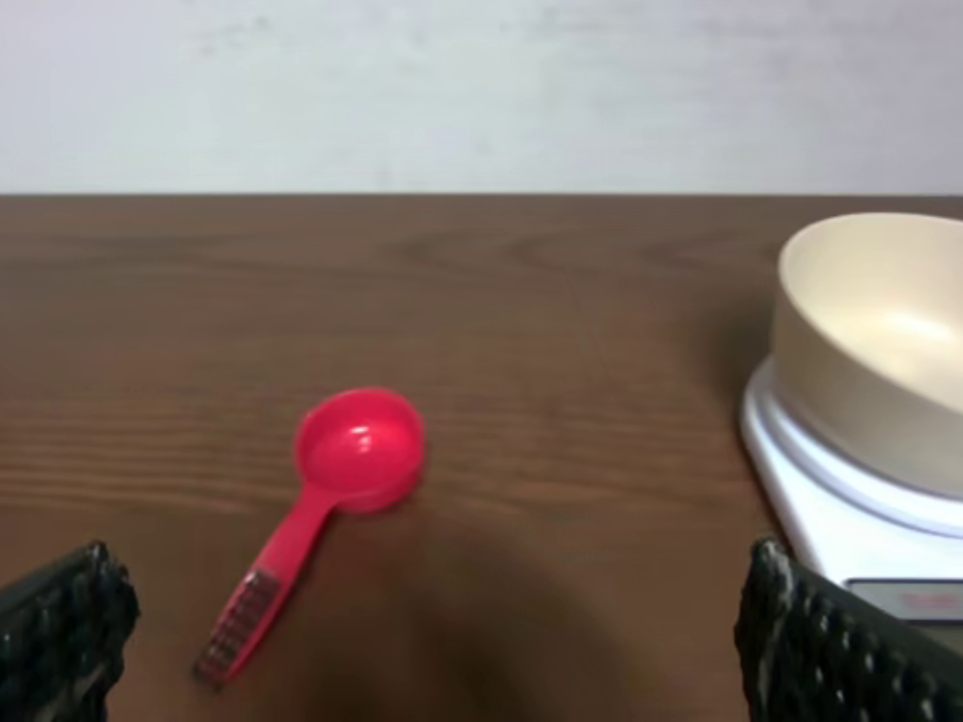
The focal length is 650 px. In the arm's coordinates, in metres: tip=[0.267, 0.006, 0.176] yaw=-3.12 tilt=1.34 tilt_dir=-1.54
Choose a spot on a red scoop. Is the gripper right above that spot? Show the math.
Red scoop: at (362, 448)
Going straight down, the gripper lands: below the picture
Offset right in the picture ≈ -0.043 m
Offset up in the picture ≈ 0.186 m
Picture right, in the arm's axes = (cos(yaw), sin(yaw)) = (cos(-3.12), sin(-3.12)) = (-1.000, -0.022)
Picture up, in the arm's axes = (-sin(yaw), cos(yaw)) = (0.022, -1.000)
Move = offset right × picture right + offset up × picture up = -0.043 × (-1.000, -0.022) + 0.186 × (0.022, -1.000) = (0.047, -0.185) m
Target = tip + move = (0.267, 0.006) + (0.047, -0.185) = (0.314, -0.179) m
Distance to move = √(0.047² + (-0.185)²) = 0.191 m
Lined up (within 0.02 m)? 0.191 ≥ 0.02, so no
